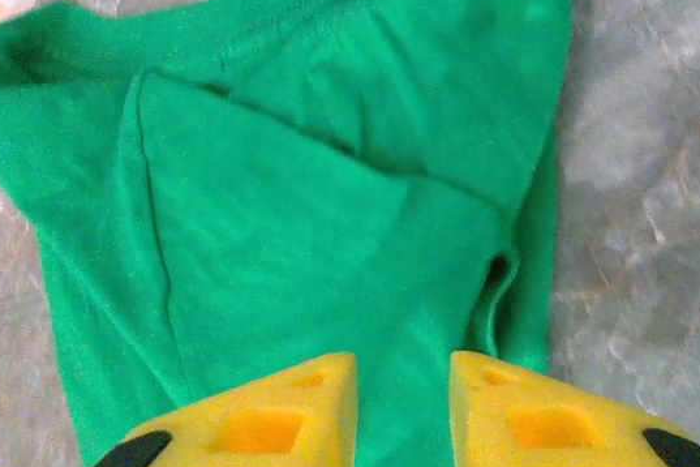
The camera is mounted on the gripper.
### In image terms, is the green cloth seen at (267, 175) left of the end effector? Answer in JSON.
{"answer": true}

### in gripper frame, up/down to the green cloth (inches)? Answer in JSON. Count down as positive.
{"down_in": -0.1}

